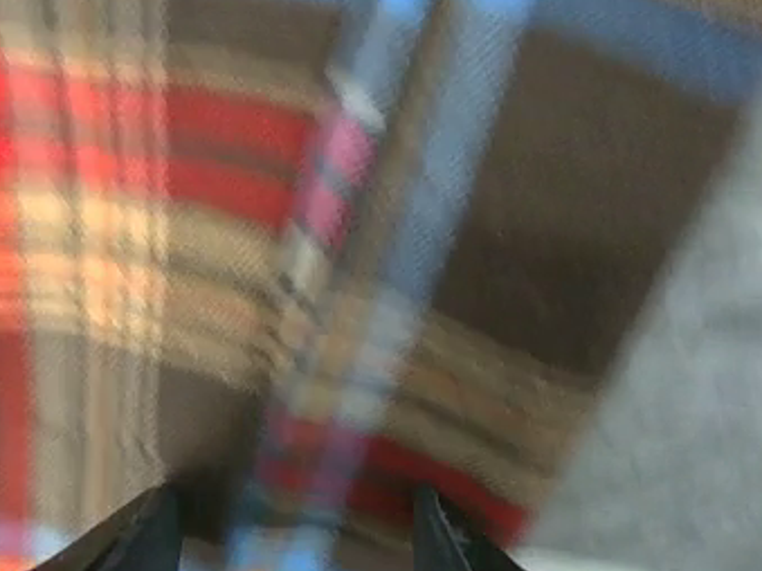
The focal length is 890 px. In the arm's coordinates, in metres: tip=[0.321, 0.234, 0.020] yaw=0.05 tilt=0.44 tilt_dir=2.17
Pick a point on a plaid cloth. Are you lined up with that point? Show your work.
Plaid cloth: pixel (28, 194)
Where the gripper would land: (292, 512)
Offset right in the picture ≈ -0.037 m
Offset up in the picture ≈ 0.053 m
Picture right, in the arm's axes = (cos(yaw), sin(yaw)) = (cos(0.05), sin(0.05)) = (0.999, 0.050)
Picture up, in the arm's axes = (-sin(yaw), cos(yaw)) = (-0.050, 0.999)
Move = offset right × picture right + offset up × picture up = -0.037 × (0.999, 0.050) + 0.053 × (-0.050, 0.999) = (-0.040, 0.051) m
New position = tip + move = (0.321, 0.234) + (-0.040, 0.051) = (0.281, 0.285) m
Length of the move = √((-0.040)² + 0.051²) = 0.065 m
Lined up (within 0.02 m)? 0.065 ≥ 0.02, so no
